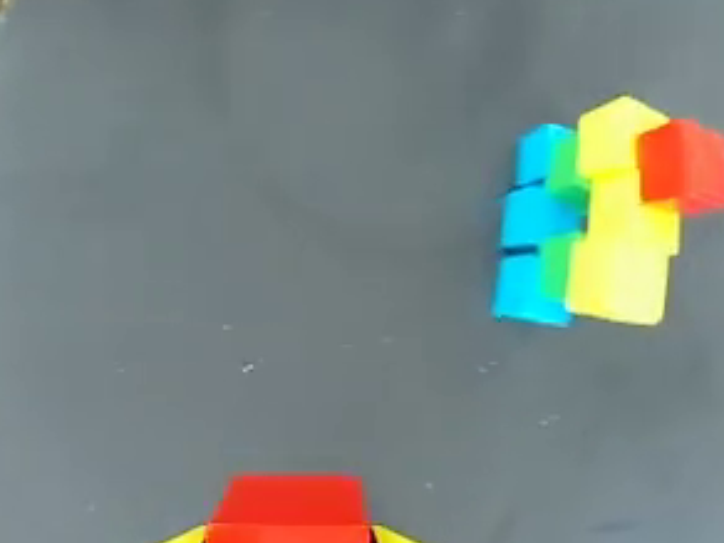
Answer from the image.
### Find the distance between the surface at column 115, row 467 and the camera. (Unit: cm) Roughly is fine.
23 cm

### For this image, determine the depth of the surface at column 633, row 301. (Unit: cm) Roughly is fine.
19 cm

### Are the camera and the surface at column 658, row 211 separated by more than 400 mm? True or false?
false

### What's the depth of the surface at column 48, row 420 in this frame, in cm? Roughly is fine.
22 cm

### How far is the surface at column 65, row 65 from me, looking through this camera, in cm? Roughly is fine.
23 cm

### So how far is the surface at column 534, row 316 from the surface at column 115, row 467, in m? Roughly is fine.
0.22 m

